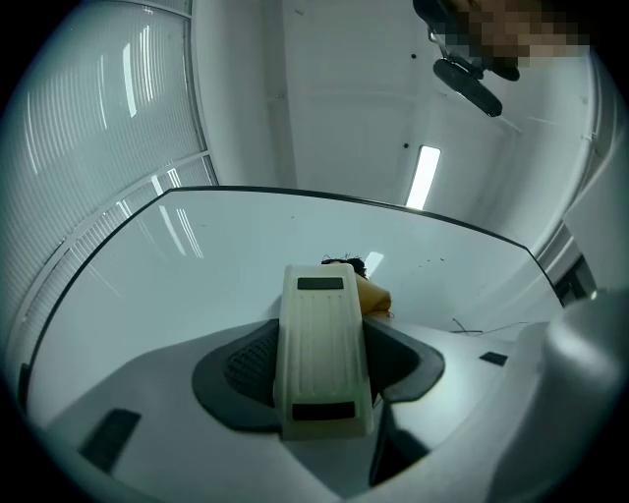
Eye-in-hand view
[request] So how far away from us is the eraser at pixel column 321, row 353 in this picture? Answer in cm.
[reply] It's roughly 7.5 centimeters from the lens.
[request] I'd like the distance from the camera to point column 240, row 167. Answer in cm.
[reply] About 114.5 centimeters.
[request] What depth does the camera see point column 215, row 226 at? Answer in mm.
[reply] Looks like 184 millimeters.
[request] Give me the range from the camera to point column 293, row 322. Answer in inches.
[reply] The depth is 3.2 inches.
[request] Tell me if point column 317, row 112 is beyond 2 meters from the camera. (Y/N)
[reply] N
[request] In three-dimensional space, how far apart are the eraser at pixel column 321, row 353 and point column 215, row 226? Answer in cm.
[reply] Looks like 20.3 centimeters.
